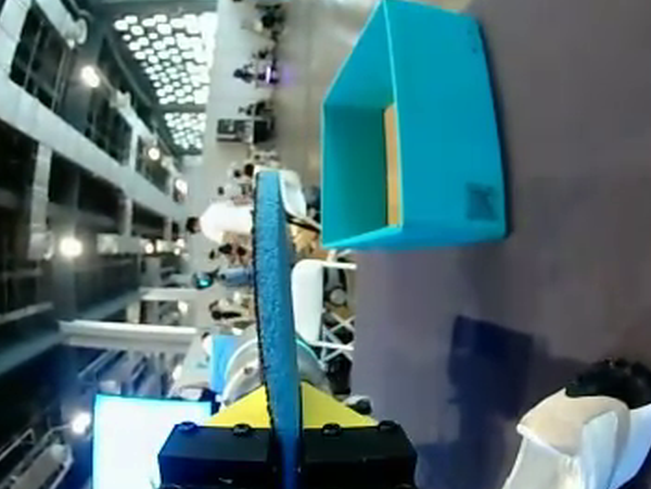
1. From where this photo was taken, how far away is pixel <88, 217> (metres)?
6.696 metres
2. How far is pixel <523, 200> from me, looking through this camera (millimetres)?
398 millimetres
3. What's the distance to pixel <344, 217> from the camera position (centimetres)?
75.1 centimetres
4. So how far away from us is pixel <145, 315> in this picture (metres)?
7.379 metres
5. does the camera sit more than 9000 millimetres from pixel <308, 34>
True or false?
False
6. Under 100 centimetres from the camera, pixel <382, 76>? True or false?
True
